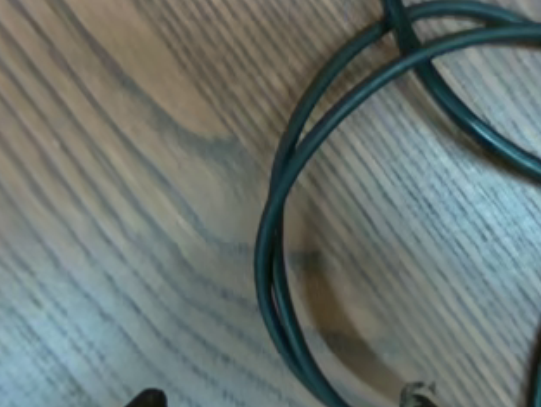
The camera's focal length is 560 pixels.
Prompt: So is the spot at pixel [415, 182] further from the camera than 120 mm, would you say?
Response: Yep

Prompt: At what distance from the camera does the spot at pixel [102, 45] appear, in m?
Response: ~0.157 m

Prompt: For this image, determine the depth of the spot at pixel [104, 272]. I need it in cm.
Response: ~16.1 cm

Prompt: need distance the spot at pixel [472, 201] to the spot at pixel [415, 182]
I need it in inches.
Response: ~0.6 in

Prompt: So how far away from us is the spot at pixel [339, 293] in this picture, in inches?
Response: ~6.1 in

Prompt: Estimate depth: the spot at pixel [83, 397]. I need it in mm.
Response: ~164 mm

